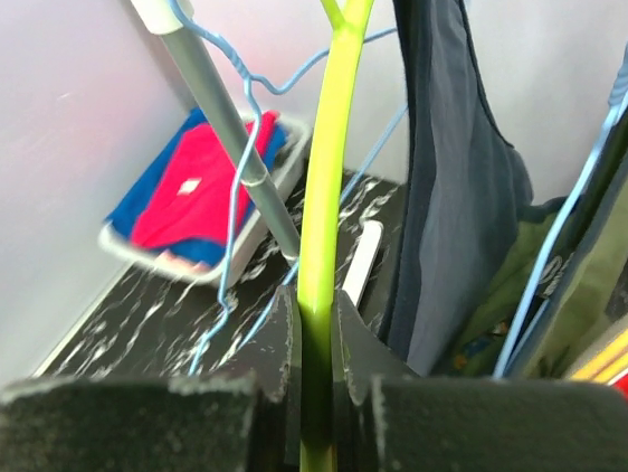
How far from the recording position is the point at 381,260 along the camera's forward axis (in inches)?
28.14

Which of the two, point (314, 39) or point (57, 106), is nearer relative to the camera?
point (314, 39)

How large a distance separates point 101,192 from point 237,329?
369 mm

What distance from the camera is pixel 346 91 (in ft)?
0.472

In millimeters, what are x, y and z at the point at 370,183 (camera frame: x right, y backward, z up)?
(105, -813, 96)

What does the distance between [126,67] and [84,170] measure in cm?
19.6

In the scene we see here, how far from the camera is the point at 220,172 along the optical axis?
722 millimetres

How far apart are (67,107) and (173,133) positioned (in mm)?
223

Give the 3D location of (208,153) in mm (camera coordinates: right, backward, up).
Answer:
(-187, -784, 146)

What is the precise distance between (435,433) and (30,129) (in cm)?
80.6

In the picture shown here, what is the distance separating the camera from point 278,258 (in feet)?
2.511

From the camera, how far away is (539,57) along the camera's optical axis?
0.478 metres

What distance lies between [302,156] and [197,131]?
205 millimetres

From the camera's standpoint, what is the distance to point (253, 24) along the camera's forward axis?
66.3 cm

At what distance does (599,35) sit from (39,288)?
0.886 m

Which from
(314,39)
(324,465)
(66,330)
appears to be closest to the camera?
(324,465)

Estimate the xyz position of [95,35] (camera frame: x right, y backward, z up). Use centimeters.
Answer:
(-35.6, -71.6, 32.7)

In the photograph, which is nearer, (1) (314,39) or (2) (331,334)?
(2) (331,334)

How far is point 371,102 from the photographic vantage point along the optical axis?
2.190 ft

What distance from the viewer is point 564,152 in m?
0.560

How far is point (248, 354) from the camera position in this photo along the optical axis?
0.089 m

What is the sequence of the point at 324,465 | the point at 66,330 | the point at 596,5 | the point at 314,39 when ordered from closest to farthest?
the point at 324,465 → the point at 596,5 → the point at 314,39 → the point at 66,330

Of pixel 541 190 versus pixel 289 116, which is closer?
pixel 541 190
